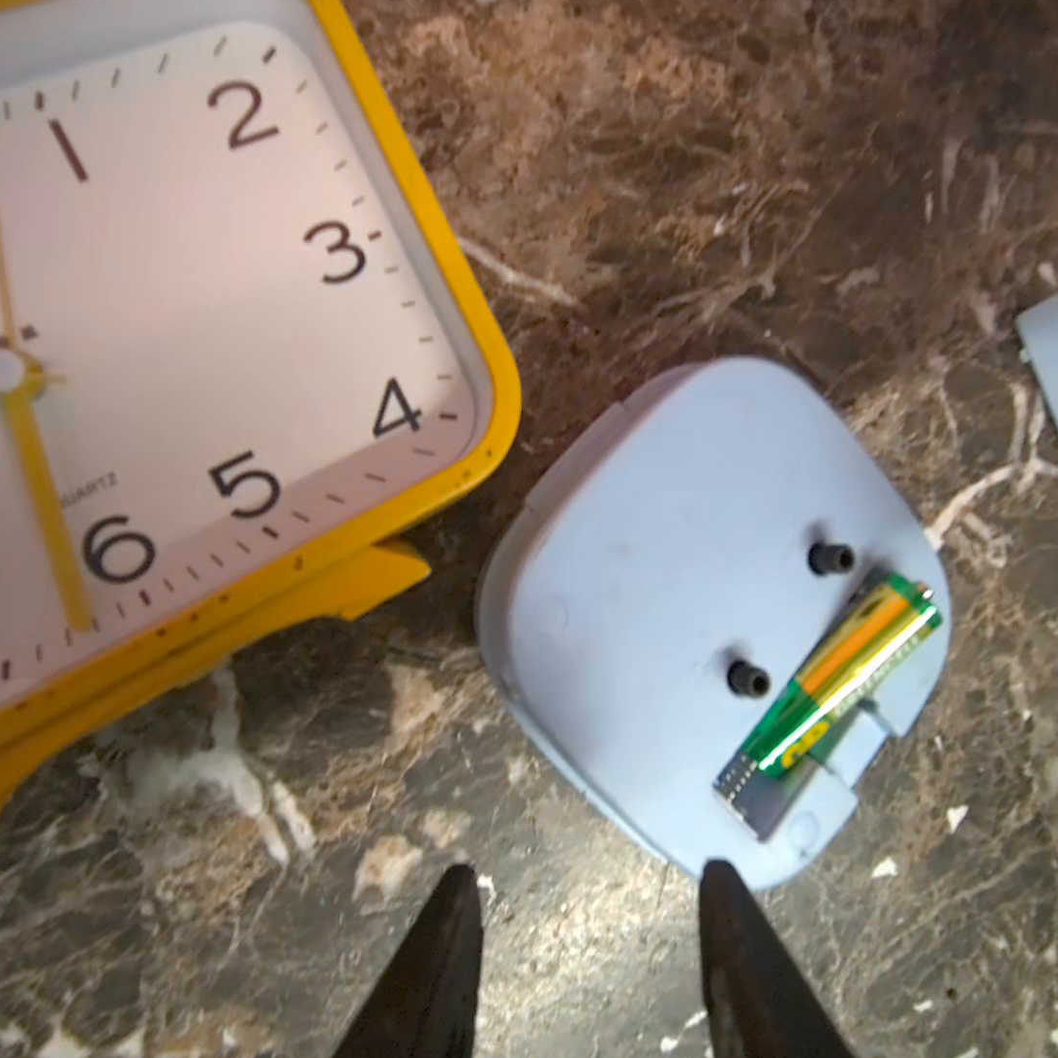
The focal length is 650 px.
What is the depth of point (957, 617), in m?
0.198
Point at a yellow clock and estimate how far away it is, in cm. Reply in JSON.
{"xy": [94, 357], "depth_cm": 10.9}
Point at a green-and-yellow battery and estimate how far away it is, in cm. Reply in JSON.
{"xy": [894, 615], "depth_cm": 13.6}
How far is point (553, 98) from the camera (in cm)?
16.5
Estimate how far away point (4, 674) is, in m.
0.104
